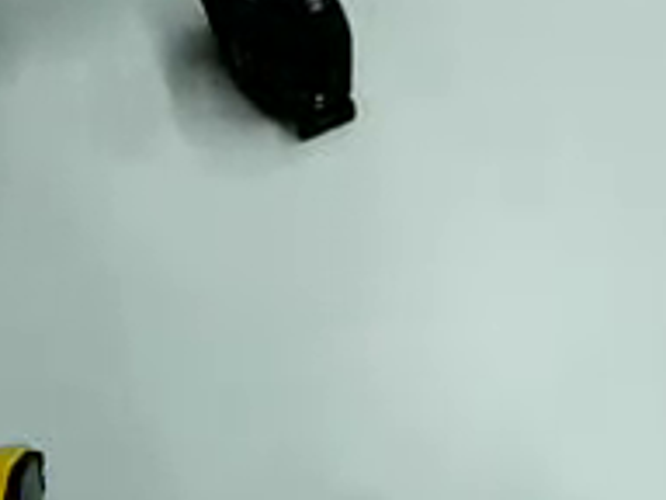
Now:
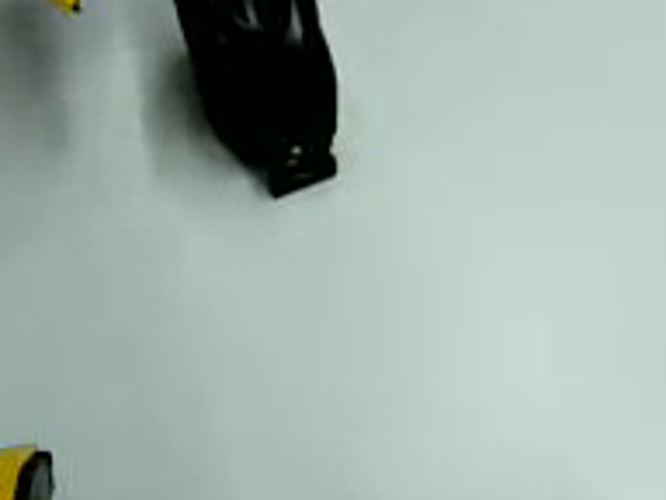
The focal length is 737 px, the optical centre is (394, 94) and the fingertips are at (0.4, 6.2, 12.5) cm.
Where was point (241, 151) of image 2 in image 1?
[262, 105]
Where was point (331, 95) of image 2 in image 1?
[343, 48]
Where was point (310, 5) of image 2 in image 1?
out of view
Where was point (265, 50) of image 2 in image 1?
[284, 12]
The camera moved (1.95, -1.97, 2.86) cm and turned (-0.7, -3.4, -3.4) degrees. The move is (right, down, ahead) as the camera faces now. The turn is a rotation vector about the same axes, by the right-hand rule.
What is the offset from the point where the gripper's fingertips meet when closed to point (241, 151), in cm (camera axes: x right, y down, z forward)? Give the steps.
Same point in image 1: (262, 105)
Lens distortion: small
With the camera's turn undone = (262, 105) rotated by (0.7, 3.4, 3.4) degrees = (307, 89)
Disparity in x = 307 - 241 = 66 px
Pixels from centre = 307 - 394 = -87 px
Depth = (focal length * move right - pixels from centre * move ahead) / disparity = (737 * 1.95 - (-87) * 2.86) / 66 = (1437.15 - (-248.82)) / 66 = 1685.97 / 66 = 25.5 cm
Right of the camera = (x - centre x) * depth / focal length = (241 - 394) * 25.5 / 737 = -5.3 cm
Down from the camera = (y - centre y) * depth / focal length = (151 - 94) * 25.5 / 737 = 2.0 cm
Offset = (right, down, depth) - fingertips = (-5.3, 2.0, 25.5) - (0.4, 6.2, 12.5) = (-5.7, -4.2, 13.0) cm
If I closed now, would that point be between the fingertips? no
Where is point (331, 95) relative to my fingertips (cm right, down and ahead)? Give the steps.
Same point in image 1: (343, 48)
Lens distortion: small
With the camera's turn undone = (343, 48) rotated by (0.7, 3.4, 3.4) degrees = (390, 37)
Disparity in x = 390 - 331 = 59 px
Pixels from centre = 390 - 394 = -4 px
Depth = (focal length * move right - pixels from centre * move ahead) / disparity = (737 * 1.95 - (-4) * 2.86) / 59 = (1437.15 - (-11.44)) / 59 = 1448.59 / 59 = 24.6 cm
Right of the camera = (x - centre x) * depth / focal length = (331 - 394) * 24.6 / 737 = -2.1 cm
Down from the camera = (y - centre y) * depth / focal length = (95 - 94) * 24.6 / 737 = 0.0 cm
Offset = (right, down, depth) - fingertips = (-2.1, 0.0, 24.6) - (0.4, 6.2, 12.5) = (-2.5, -6.2, 12.1) cm
If I closed now, would that point be between the fingertips? no
